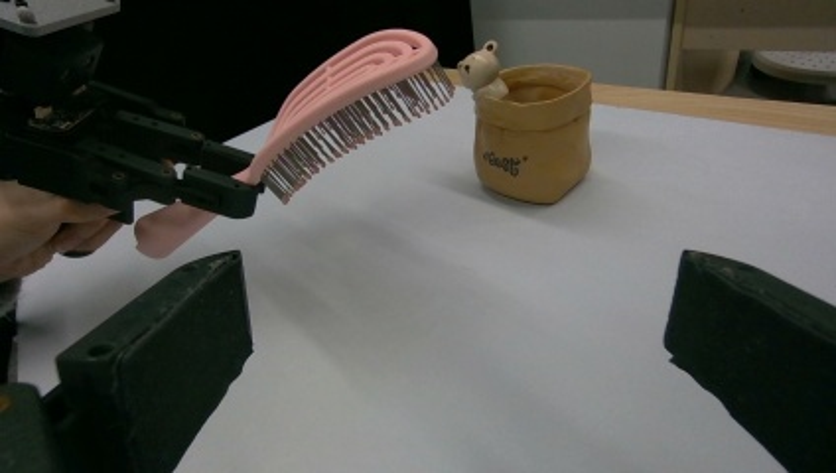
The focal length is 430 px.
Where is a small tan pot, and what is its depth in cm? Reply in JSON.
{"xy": [533, 133], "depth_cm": 27.0}
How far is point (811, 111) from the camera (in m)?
0.362
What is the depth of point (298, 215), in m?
0.368
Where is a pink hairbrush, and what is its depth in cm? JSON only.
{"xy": [338, 93], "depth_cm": 19.8}
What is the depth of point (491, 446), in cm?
17.9
